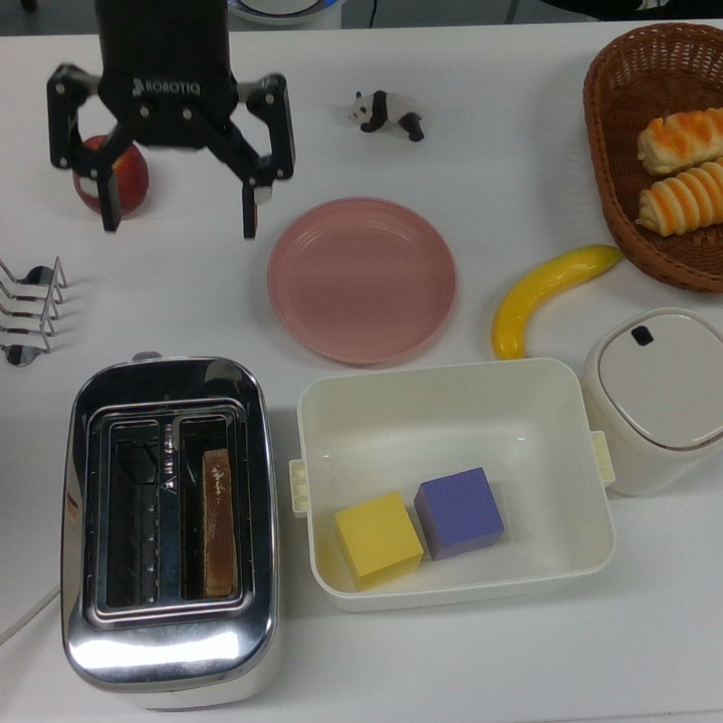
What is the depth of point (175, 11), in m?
0.48
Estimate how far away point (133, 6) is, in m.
0.48
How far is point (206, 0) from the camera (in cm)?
49.2
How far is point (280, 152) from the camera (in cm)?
55.8
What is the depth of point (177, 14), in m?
0.49
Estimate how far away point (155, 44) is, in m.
0.49
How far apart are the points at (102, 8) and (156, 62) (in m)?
0.04
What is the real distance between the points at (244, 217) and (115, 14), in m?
0.15
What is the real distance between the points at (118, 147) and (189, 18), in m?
0.10
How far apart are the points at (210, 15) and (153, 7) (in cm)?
3.3
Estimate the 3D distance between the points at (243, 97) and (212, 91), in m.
0.02
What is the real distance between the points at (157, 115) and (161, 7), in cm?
7.7
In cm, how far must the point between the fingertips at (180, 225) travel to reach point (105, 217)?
4.9
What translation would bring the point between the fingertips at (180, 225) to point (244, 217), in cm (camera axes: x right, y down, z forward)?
4.5, -0.3, -1.7
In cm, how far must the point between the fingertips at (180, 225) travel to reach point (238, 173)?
6.4
